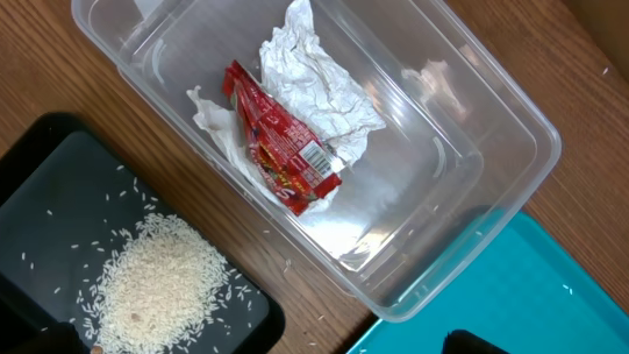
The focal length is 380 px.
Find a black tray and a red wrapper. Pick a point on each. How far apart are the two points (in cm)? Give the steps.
Black tray: pixel (35, 210), depth ≈ 34.0 cm
Red wrapper: pixel (291, 156), depth ≈ 31.5 cm
Difference in the image plane ≈ 23.4 cm
Depth difference = 34.0 − 31.5 = 2.5 cm
Total distance = √(difference in the image plane² + depth difference²) = √(23.4² + 2.5²) = 23.5 cm
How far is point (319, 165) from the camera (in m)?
0.322
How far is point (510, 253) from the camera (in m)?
0.376
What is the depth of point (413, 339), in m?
0.374
